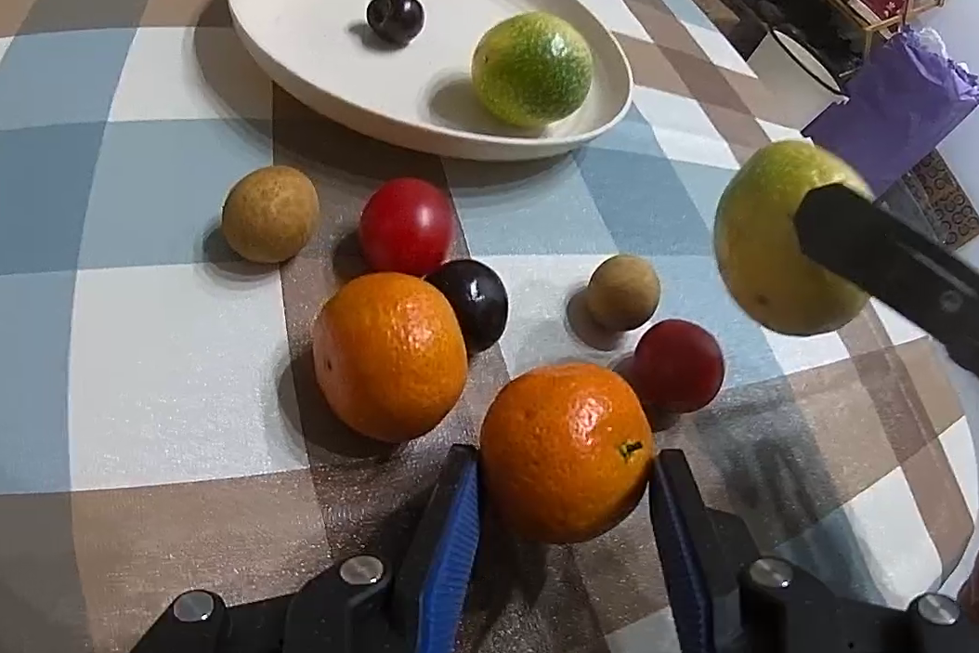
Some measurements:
- From the camera's viewpoint, would 'go right of the lime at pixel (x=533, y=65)' be a good hint for finding the yellow-green fruit at pixel (x=269, y=216)?
= no
- Someone behind the camera is looking at the yellow-green fruit at pixel (x=269, y=216). Which way should they turn their head to see the lime, left or right?
= right
- Towing the lime and the yellow-green fruit at pixel (x=269, y=216) away from the lens together, is the lime the trailing one?
= no
- Measuring distance in pixels from the image's bottom edge, which of the lime or the yellow-green fruit at pixel (x=269, y=216) is farther?
= the lime
- If an editor dragged the two together until they overlapped, respecting occlusion by depth, which of the lime or the yellow-green fruit at pixel (x=269, y=216) would stay fully visible?
= the yellow-green fruit
